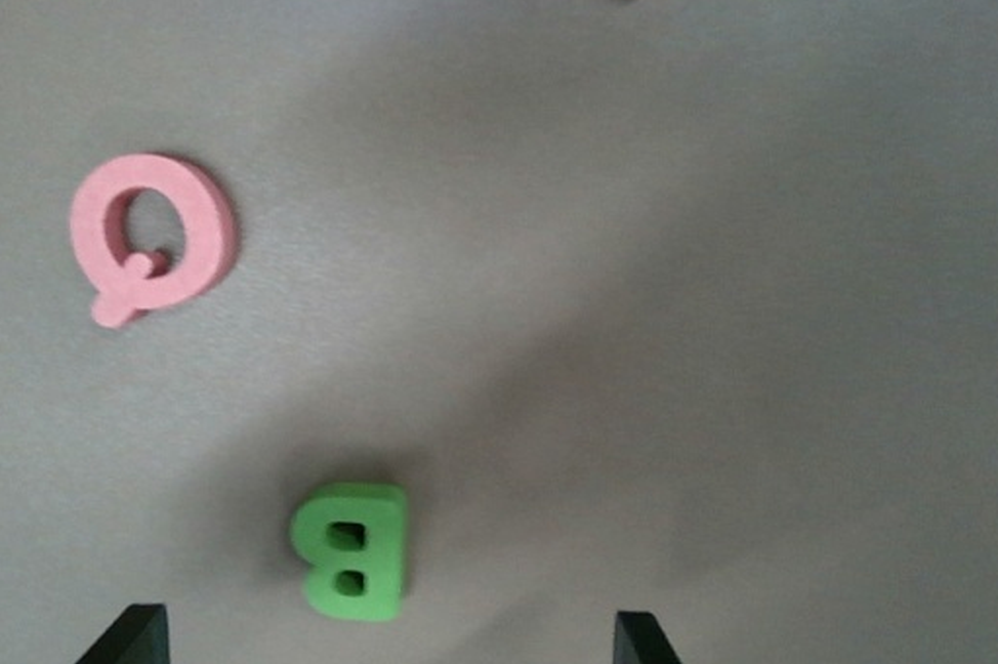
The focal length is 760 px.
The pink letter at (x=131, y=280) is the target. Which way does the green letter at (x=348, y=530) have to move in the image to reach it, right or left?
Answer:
left
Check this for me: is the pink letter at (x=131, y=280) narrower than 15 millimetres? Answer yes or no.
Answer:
no
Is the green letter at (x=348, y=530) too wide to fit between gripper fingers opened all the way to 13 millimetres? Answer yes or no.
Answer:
yes
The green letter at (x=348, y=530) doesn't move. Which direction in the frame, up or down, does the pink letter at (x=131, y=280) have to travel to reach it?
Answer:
down
